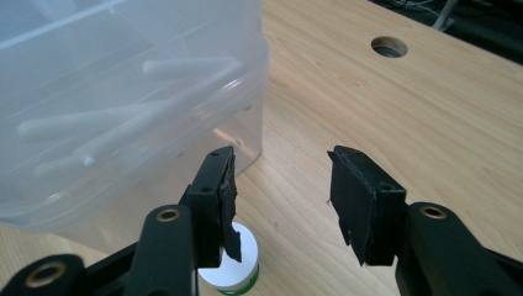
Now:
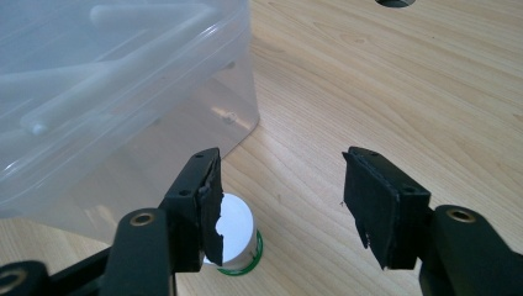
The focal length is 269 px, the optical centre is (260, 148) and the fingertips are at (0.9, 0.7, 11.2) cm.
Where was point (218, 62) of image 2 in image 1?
[240, 105]
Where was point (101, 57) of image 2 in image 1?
[141, 100]
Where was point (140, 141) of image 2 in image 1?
[163, 170]
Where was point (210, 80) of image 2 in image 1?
[229, 119]
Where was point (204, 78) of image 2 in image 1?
[226, 118]
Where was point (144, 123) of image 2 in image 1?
[171, 157]
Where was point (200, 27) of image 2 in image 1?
[230, 78]
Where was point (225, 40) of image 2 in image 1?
[248, 88]
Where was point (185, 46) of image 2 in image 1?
[216, 93]
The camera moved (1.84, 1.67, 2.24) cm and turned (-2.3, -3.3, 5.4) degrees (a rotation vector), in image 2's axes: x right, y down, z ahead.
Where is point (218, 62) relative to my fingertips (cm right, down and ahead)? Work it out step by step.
Match in image 1: (240, 105)
Lens distortion: small
Without the rotation = (240, 105) rotated by (2.3, 3.3, -5.4) degrees = (251, 95)
Shift in x = 251 - 218 = 33 px
Pixels from centre = 251 - 260 = -9 px
Depth = (focal length × move right - pixels from centre × move ahead) / shift = (269 × 1.84 - (-9) × 2.24) / 33 = (494.96 - (-20.16)) / 33 = 515.12 / 33 = 15.6 cm
Right of the camera = (x - centre x) × depth / focal length = (218 - 260) × 15.6 / 269 = -2.4 cm
Down from the camera = (y - centre y) × depth / focal length = (62 - 148) × 15.6 / 269 = -5.0 cm
From the fingertips = (right, down, depth) - fingertips = (-2.4, -5.0, 15.6) - (0.9, 0.7, 11.2) = (-3.3, -5.7, 4.4) cm
If I closed now, would that point be between the fingertips? no
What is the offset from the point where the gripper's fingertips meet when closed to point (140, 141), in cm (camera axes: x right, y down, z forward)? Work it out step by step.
Match in image 1: (163, 170)
Lens distortion: small
Without the rotation = (163, 170) rotated by (2.3, 3.3, -5.4) degrees = (182, 167)
Shift in x = 182 - 140 = 42 px
Pixels from centre = 182 - 260 = -78 px
Depth = (focal length × move right - pixels from centre × move ahead) / shift = (269 × 1.84 - (-78) × 2.24) / 42 = (494.96 - (-174.72)) / 42 = 669.68 / 42 = 15.9 cm
Right of the camera = (x - centre x) × depth / focal length = (140 - 260) × 15.9 / 269 = -7.1 cm
Down from the camera = (y - centre y) × depth / focal length = (141 - 148) × 15.9 / 269 = -0.4 cm
From the fingertips = (right, down, depth) - fingertips = (-7.1, -0.4, 15.9) - (0.9, 0.7, 11.2) = (-8.0, -1.1, 4.7) cm
If I closed now, would that point be between the fingertips? no
